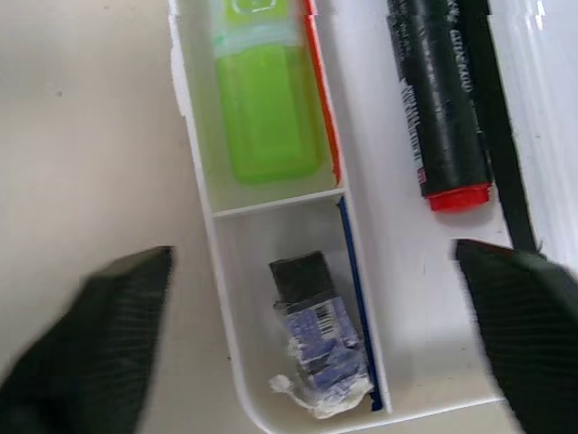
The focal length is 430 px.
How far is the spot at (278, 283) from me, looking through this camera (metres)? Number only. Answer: 0.119
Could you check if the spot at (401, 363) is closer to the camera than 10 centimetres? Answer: no
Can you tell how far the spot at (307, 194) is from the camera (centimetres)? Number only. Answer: 12.6
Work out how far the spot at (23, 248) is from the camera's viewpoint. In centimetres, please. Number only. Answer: 13.5
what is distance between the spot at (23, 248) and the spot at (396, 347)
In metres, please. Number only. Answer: 0.123
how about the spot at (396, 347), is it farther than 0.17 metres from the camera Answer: no
